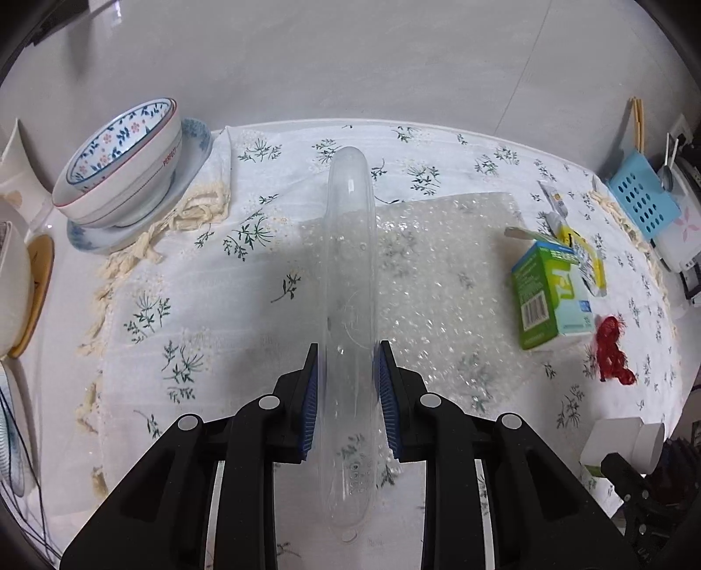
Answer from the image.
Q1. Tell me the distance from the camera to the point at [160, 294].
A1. About 17 cm

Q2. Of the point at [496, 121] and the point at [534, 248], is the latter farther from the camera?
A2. No

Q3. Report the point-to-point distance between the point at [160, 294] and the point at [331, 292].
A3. About 14 cm

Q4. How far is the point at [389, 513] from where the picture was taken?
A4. About 13 cm

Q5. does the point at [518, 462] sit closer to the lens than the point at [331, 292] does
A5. Yes

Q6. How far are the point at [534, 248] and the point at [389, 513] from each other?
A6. About 21 cm

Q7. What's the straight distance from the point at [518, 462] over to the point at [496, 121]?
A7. About 40 cm

